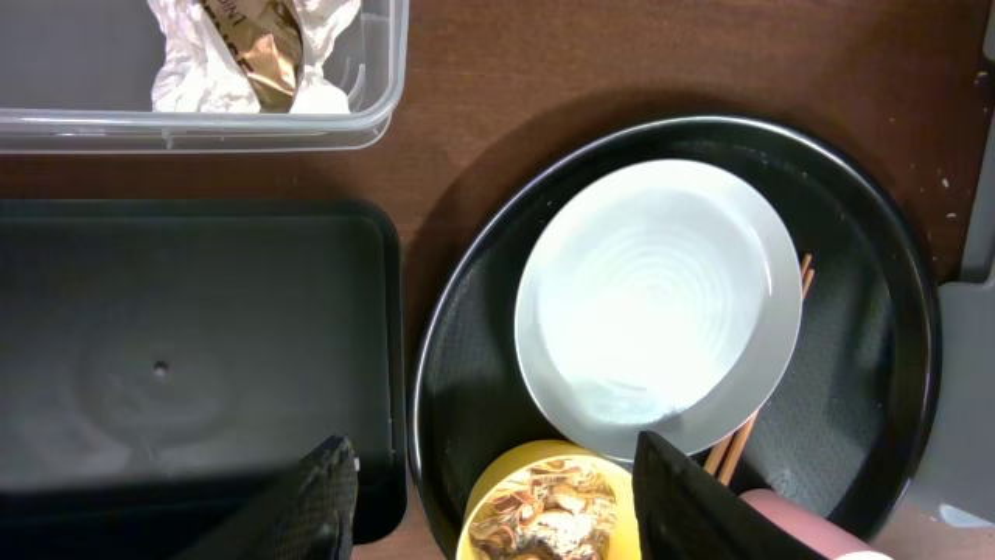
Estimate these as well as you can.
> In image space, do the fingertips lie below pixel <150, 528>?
no
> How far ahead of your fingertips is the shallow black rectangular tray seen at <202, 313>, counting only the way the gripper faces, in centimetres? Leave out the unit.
16.7
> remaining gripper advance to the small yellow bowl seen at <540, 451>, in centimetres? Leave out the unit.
15.6
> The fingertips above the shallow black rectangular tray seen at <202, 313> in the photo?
no
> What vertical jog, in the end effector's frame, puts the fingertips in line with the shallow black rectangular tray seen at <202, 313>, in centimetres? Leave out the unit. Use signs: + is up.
-6.4
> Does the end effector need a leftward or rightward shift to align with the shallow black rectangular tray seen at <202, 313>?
left
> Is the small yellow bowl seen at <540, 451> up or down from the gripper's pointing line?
down
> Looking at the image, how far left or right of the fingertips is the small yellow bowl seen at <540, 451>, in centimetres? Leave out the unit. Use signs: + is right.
2.5
